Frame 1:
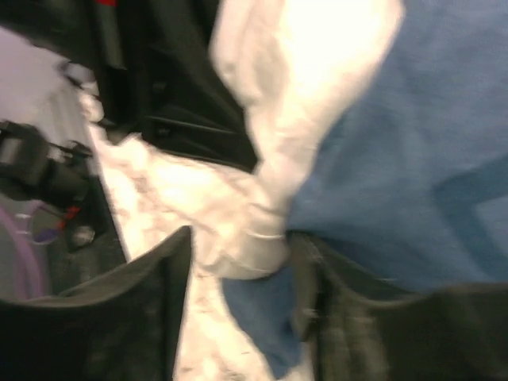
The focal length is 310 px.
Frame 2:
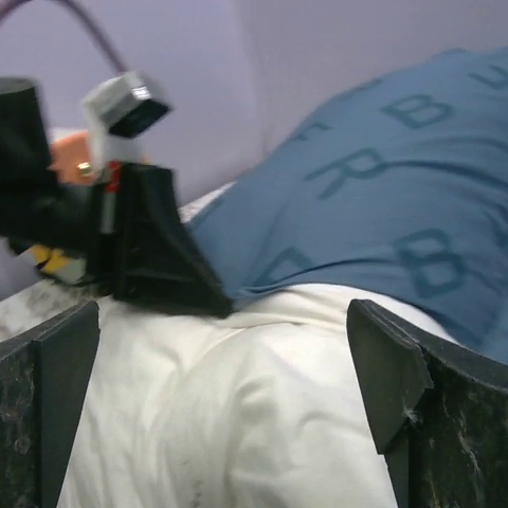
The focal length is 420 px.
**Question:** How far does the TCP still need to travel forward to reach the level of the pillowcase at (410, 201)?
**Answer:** 140 mm

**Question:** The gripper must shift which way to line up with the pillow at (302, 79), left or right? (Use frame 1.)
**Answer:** right

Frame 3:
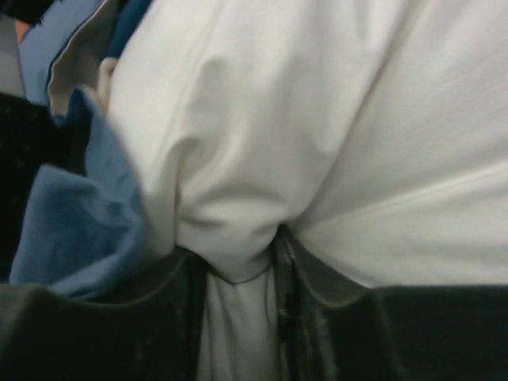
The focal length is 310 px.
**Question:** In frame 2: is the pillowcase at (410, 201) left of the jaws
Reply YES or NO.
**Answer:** NO

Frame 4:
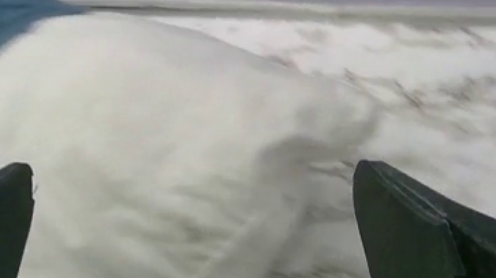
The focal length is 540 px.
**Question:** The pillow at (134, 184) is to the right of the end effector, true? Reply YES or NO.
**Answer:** NO

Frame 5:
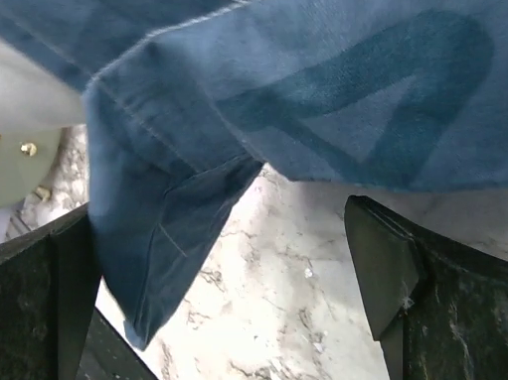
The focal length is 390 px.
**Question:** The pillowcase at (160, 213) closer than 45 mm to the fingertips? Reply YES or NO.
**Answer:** YES

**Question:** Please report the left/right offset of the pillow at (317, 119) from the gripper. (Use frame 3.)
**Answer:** 29 mm to the right

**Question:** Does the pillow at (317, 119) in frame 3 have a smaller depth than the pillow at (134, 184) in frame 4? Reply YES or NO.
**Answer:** YES

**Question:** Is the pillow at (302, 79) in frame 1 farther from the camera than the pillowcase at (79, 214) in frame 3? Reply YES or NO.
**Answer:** YES

